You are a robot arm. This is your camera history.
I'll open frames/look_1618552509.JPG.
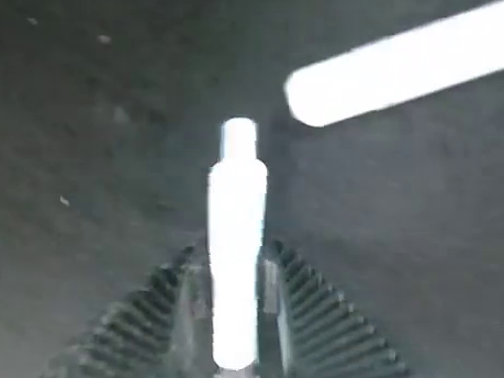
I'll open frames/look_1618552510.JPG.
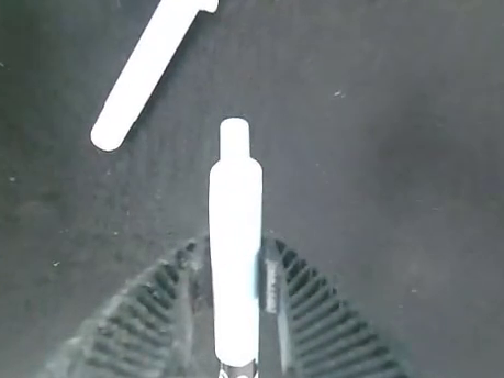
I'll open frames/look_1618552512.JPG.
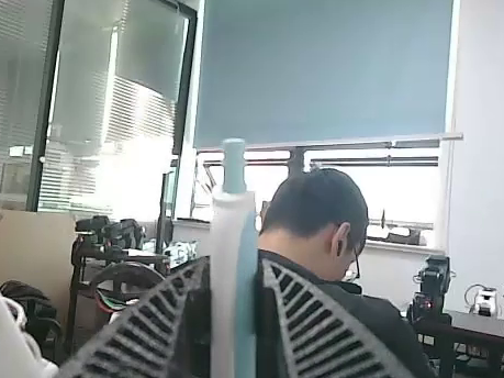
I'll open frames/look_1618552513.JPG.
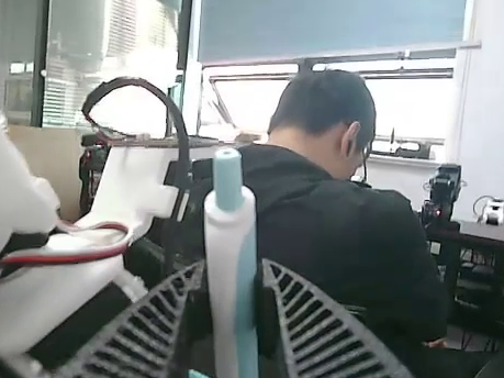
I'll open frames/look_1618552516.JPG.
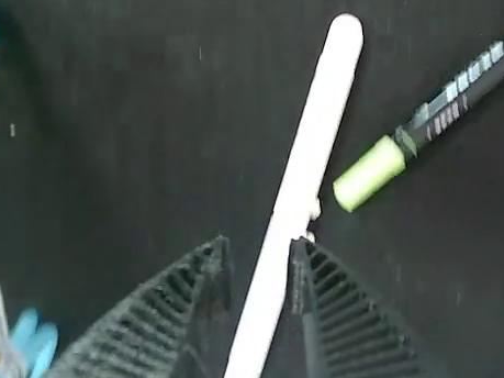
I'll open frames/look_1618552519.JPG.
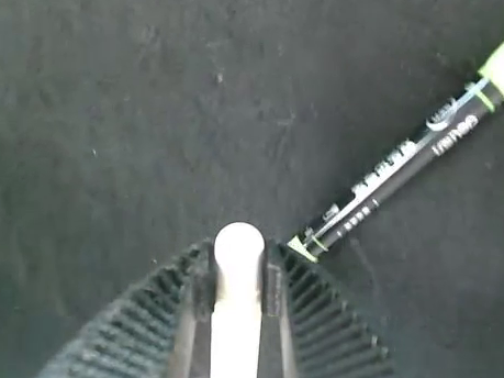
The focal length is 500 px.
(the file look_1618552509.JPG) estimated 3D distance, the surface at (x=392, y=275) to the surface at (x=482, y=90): 53 millimeters
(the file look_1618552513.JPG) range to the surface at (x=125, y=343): 97 millimeters
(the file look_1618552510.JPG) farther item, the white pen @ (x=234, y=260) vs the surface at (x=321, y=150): the surface at (x=321, y=150)
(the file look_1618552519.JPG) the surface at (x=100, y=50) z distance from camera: 155 millimeters
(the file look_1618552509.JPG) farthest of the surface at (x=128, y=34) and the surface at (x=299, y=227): the surface at (x=299, y=227)
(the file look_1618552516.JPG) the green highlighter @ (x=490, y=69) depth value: 170 millimeters
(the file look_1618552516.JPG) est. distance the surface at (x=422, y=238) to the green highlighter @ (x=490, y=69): 64 millimeters
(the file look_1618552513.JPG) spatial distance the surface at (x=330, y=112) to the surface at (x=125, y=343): 745 millimeters
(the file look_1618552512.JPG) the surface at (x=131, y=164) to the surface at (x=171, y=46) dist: 963 millimeters
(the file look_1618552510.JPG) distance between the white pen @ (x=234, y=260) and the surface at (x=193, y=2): 100 millimeters
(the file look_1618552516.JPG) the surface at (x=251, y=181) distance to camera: 186 millimeters
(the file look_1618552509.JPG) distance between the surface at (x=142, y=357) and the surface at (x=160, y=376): 6 millimeters
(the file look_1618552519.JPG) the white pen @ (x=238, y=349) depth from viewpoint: 133 millimeters
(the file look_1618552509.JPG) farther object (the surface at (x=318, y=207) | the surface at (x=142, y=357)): the surface at (x=318, y=207)
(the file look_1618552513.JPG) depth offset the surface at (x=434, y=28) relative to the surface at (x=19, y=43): -507 millimeters
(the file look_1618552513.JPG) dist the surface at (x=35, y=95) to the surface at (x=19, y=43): 305 millimeters
